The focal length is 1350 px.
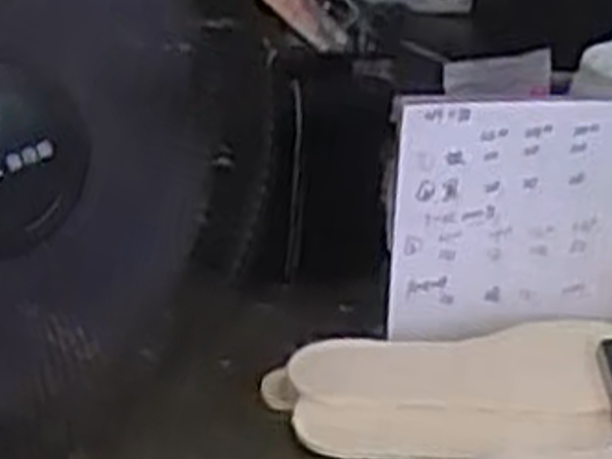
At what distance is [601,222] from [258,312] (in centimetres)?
27.7

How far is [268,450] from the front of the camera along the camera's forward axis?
0.88 m

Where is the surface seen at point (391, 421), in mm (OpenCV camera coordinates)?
(56, 125, 872)

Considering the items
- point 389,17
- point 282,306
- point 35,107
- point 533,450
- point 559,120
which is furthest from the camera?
point 389,17

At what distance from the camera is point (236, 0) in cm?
150.1

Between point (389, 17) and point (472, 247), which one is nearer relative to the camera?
point (472, 247)

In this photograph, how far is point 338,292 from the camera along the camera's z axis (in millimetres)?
1106

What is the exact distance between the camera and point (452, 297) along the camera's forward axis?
3.314 feet

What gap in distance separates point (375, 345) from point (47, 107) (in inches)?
12.62

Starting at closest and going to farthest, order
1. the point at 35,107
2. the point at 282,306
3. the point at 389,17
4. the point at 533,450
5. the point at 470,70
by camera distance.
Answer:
1. the point at 35,107
2. the point at 533,450
3. the point at 282,306
4. the point at 470,70
5. the point at 389,17

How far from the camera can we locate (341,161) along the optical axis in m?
1.15

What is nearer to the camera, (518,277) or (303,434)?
(303,434)

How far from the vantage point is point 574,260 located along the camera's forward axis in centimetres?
99.3

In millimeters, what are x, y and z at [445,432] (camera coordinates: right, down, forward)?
(91, 132, 874)

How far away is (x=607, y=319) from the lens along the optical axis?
990 millimetres

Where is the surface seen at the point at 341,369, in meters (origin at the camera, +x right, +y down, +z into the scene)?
(0.025, 0.097, 0.933)

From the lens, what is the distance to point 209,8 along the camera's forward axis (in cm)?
158.0

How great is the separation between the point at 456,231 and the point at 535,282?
0.07 m

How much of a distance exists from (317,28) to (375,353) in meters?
0.65

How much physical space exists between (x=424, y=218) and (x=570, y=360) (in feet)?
0.48

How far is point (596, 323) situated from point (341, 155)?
281 mm

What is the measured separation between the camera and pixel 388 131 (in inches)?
43.41

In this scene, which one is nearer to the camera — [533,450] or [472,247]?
[533,450]
